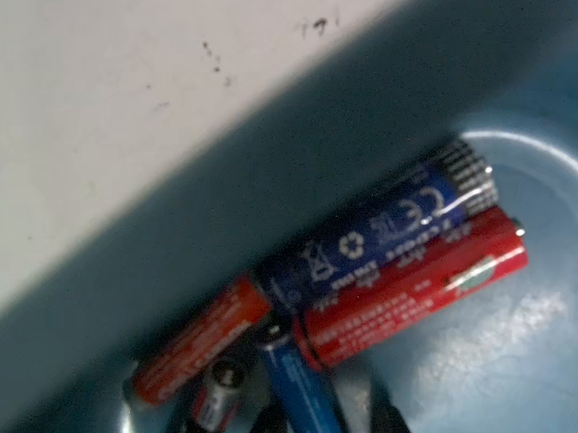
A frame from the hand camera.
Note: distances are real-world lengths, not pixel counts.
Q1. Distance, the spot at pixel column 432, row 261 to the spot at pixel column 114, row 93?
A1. Approximately 7.4 cm.

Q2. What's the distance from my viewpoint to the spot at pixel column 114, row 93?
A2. Approximately 8.7 cm.

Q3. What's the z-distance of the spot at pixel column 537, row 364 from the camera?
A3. Approximately 8.7 cm.

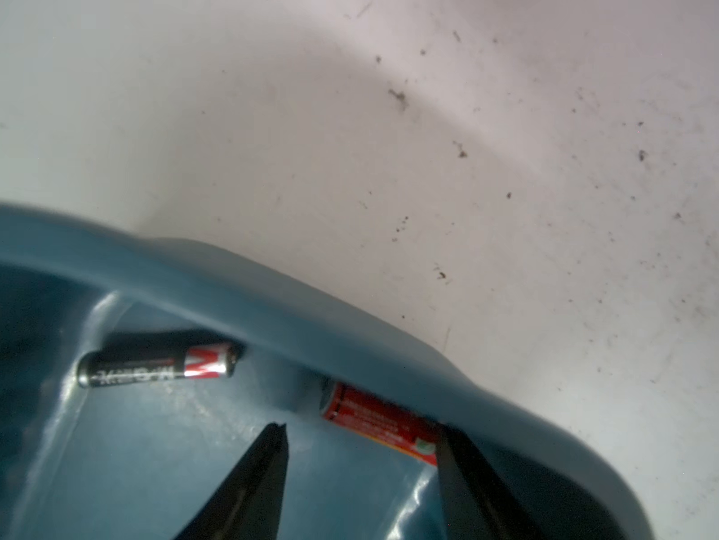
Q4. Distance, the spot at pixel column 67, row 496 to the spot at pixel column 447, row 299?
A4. Approximately 14.3 cm.

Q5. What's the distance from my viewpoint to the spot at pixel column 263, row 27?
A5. Approximately 8.5 cm.

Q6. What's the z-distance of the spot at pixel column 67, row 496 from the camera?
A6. Approximately 9.9 cm.

